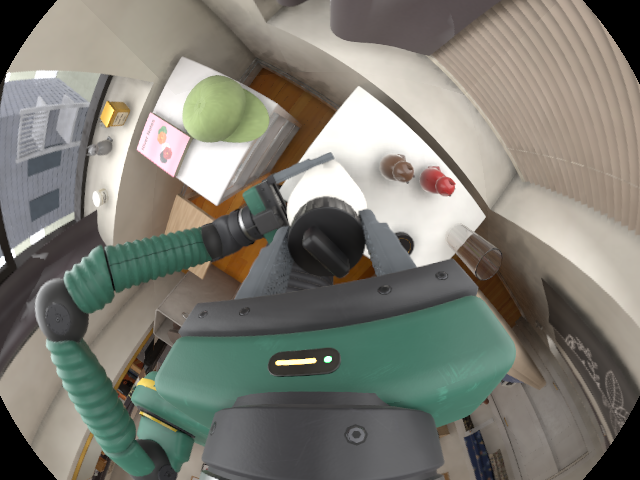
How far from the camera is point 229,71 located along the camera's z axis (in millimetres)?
693

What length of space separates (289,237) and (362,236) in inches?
2.16

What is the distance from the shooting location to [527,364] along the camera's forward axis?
404 millimetres

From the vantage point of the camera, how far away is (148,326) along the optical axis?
96.2 cm

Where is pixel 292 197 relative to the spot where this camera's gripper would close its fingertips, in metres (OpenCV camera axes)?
(-0.034, -0.035, 0.031)

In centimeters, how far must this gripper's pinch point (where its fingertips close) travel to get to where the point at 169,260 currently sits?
25.9

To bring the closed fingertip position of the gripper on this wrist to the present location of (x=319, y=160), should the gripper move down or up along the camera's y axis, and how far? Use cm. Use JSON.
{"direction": "up", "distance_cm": 11.1}

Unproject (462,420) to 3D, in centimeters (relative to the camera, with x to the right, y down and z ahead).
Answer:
(173.4, 219.7, 152.3)

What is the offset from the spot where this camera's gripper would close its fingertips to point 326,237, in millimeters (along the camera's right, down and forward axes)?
(-1, 6, -32)

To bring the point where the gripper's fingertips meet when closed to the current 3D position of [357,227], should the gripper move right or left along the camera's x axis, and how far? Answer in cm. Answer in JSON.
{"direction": "right", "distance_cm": 2.2}

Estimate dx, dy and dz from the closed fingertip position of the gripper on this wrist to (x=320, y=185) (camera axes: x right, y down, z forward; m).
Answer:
(-0.005, -0.044, 0.015)

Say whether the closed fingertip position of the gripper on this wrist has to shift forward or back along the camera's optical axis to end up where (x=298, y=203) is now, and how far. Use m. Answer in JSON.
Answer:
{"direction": "forward", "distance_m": 0.021}

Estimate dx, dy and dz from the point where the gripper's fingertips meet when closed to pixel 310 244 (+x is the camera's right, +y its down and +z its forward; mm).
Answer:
(-12, 11, -48)

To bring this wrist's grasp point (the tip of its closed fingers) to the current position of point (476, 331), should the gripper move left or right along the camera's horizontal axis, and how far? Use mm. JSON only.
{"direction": "right", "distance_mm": 34}

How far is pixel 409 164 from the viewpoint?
1.123ft

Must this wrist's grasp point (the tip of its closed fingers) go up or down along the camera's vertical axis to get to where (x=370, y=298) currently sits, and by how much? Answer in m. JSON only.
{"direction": "down", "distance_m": 0.027}

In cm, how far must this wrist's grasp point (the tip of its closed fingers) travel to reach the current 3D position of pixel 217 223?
25.8

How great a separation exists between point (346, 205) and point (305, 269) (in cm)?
6.2

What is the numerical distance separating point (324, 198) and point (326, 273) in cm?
6.1

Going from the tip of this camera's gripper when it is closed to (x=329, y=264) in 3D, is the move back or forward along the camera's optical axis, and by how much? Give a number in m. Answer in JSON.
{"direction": "back", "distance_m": 0.041}
